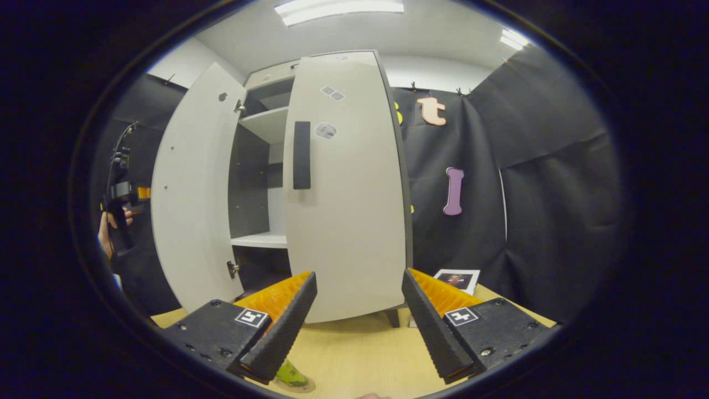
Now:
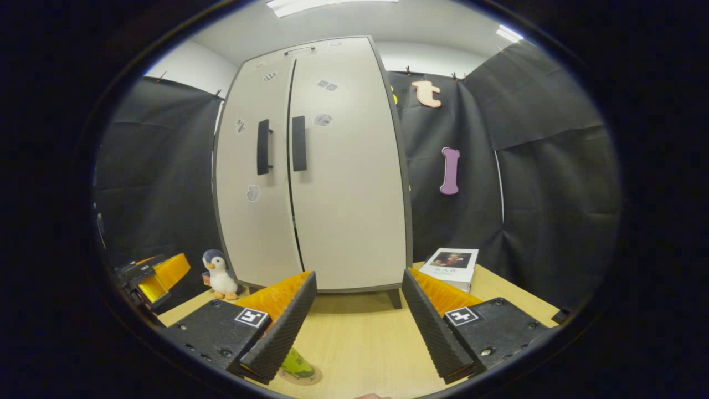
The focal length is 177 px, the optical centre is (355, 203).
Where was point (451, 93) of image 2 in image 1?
[456, 110]
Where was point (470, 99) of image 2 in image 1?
[475, 115]
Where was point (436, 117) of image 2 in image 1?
[441, 136]
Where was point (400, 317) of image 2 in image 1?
[396, 336]
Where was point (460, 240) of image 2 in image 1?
[462, 261]
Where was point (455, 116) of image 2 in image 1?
[459, 134]
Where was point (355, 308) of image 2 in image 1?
[351, 328]
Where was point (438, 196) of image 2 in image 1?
[441, 217]
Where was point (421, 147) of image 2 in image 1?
[425, 167]
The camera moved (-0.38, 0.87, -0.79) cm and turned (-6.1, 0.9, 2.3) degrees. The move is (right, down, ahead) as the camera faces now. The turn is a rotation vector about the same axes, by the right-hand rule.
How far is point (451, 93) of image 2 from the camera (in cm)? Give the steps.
Same point in image 1: (456, 110)
Lens distortion: too large to triangulate
Estimated depth ≈ 84.9 cm
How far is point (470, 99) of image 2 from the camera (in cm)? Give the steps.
Same point in image 1: (475, 115)
Lens distortion: too large to triangulate
Estimated depth ≈ 81.5 cm
